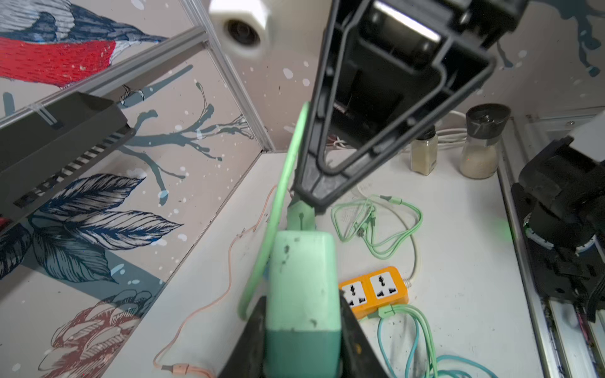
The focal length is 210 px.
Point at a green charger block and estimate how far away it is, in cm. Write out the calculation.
Pixel: (303, 298)
Edges: (267, 303), (339, 305)
Size in the image = √((339 − 267)² + (305 − 303)²) = 72 px
Physical size ≈ 2.5 cm
Distance from the camera = focal length × physical size / size in the image = 210 × 2.5 / 72 = 7.3 cm
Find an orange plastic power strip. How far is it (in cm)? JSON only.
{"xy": [379, 289], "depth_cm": 34.0}
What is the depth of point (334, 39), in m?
0.082
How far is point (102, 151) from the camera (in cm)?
36.9
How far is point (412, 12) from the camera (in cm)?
7.7
